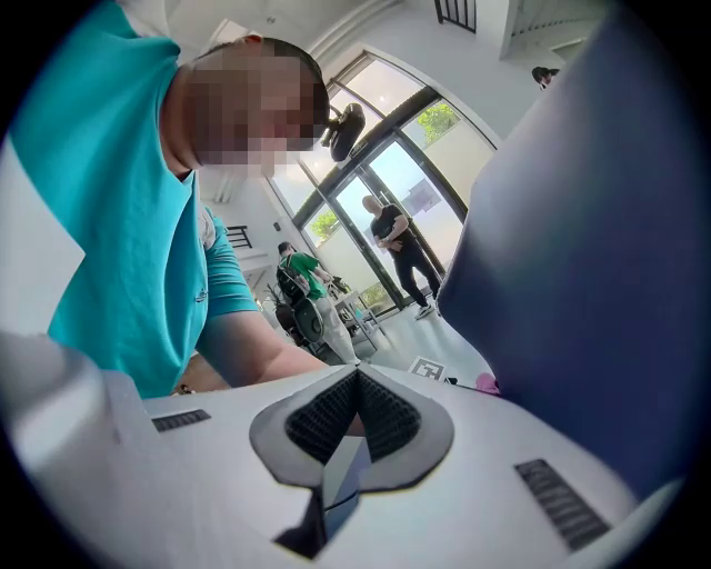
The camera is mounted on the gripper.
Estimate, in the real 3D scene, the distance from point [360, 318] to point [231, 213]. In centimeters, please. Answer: 425.1 centimeters.
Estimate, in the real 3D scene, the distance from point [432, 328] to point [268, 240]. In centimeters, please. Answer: 358.0 centimeters.
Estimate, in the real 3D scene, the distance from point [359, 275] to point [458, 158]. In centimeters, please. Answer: 245.3 centimeters.
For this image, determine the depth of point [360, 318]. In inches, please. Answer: 79.9 inches.
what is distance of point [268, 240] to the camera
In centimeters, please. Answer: 340.5 centimeters.
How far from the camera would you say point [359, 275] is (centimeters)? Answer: 305.7 centimeters.
